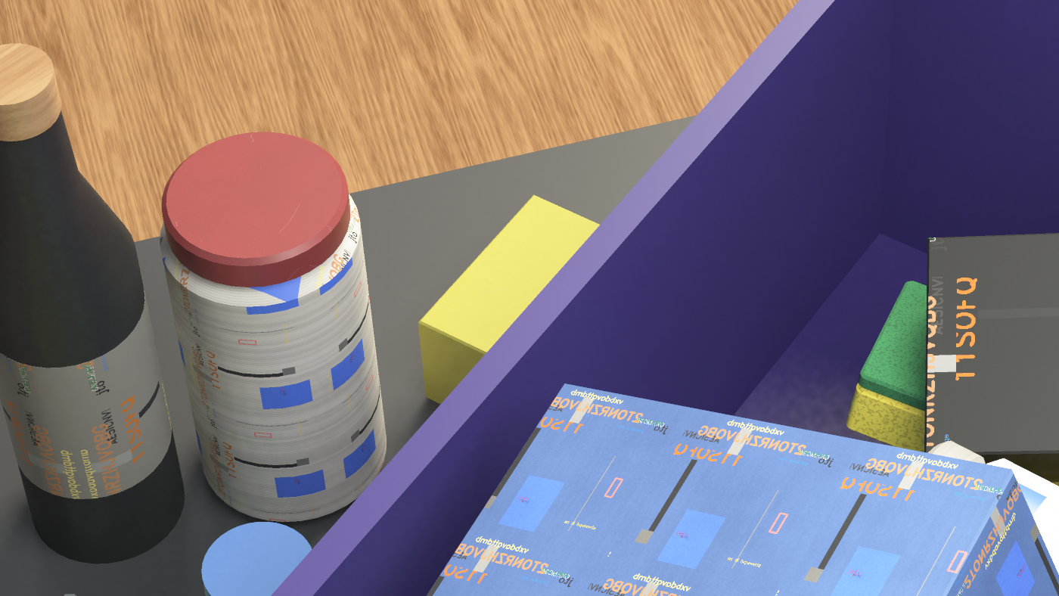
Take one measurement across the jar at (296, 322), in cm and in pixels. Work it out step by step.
Actual size ≈ 7.1 cm
Endpoints: (179, 344), (370, 309)
Size in pixels = √((370 - 179)² + (344 - 309)²) = 194 px
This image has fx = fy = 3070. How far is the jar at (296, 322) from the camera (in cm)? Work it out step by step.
Depth = focal length · actual size / size in pixels = 3070 · 7.1 / 194 = 112.4 cm
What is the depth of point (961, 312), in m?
1.056
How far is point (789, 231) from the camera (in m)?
1.182
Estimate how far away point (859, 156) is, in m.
1.216
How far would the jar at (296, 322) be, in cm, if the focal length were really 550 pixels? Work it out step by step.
Depth = focal length · actual size / size in pixels = 550 · 7.1 / 194 = 20.1 cm
